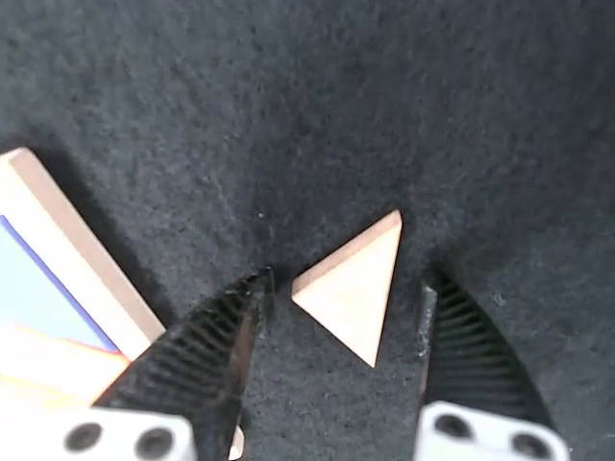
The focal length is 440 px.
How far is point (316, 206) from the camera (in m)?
0.11
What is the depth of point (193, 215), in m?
0.11
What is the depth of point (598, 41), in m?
0.09
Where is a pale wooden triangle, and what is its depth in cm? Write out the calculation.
Pixel: (342, 292)
Edges: (303, 272), (389, 289)
Span in the image = sqrt((389 - 303)**2 + (289 - 272)**2) = 88 px
Physical span ~ 2.3 cm
Distance from the camera = focal length * physical span / span in the image = 440 * 2.3 / 88 = 11.5 cm
